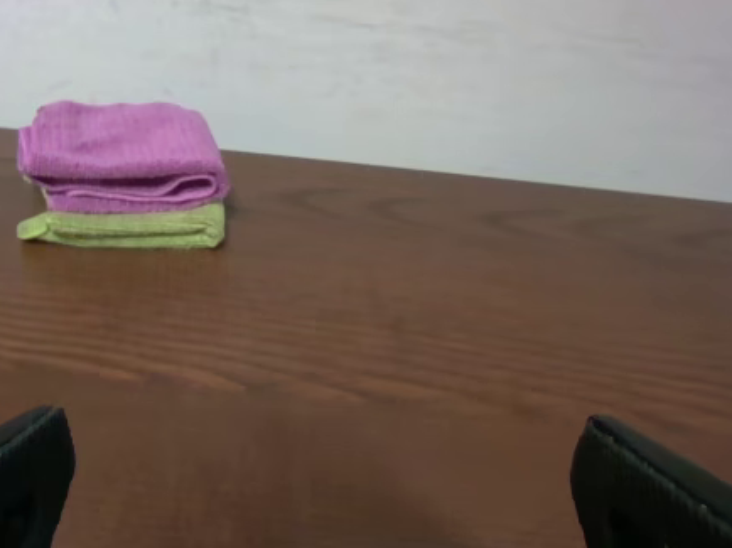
Prompt: How wide is the purple cloth seen at [122, 157] from the gripper's point of view?
Response: I'd say 15.2 cm.

Prompt: How far apart are the purple cloth seen at [122, 157] and the lime-green cloth seen at [177, 228] in real space, point to point?
Response: My estimate is 7.0 cm.

